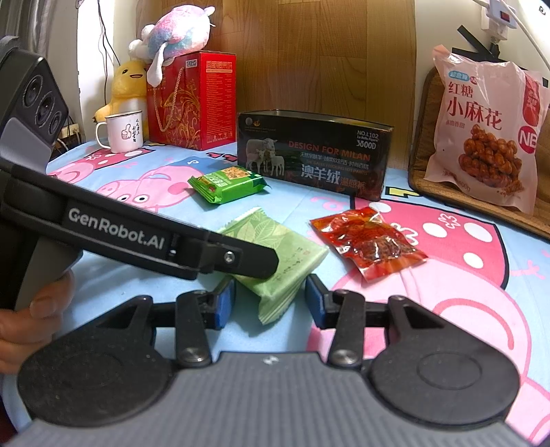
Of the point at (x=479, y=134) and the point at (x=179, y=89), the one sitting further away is the point at (x=179, y=89).
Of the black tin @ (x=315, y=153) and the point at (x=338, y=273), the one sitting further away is the black tin @ (x=315, y=153).
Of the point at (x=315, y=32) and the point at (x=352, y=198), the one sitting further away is the point at (x=315, y=32).
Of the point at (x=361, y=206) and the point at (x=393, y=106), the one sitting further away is the point at (x=393, y=106).
